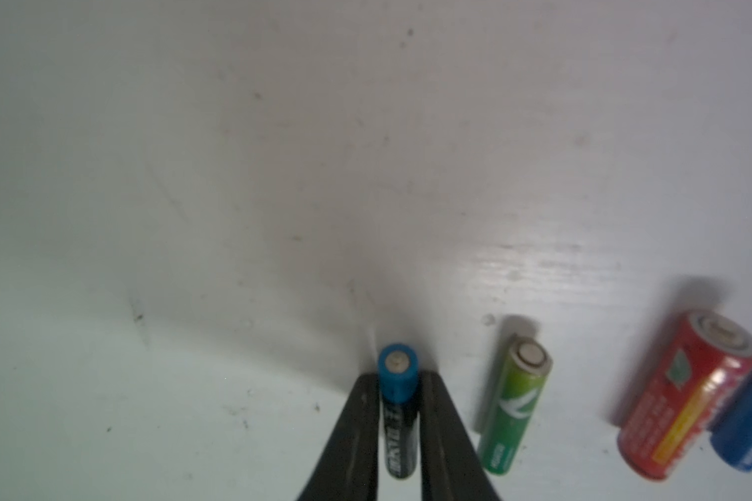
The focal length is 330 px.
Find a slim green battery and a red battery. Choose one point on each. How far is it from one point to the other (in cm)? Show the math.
Slim green battery: at (528, 363), depth ≈ 8.0 cm
Red battery: at (710, 357), depth ≈ 7.4 cm
Gap in the image plane ≈ 3.8 cm
Depth gap = 8.0 - 7.4 = 0.6 cm
Distance = √(gap in the image plane² + depth gap²) = √(3.8² + 0.6²) = 3.8 cm
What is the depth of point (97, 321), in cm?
8.4
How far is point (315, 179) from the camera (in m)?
0.067
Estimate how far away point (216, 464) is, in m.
0.113
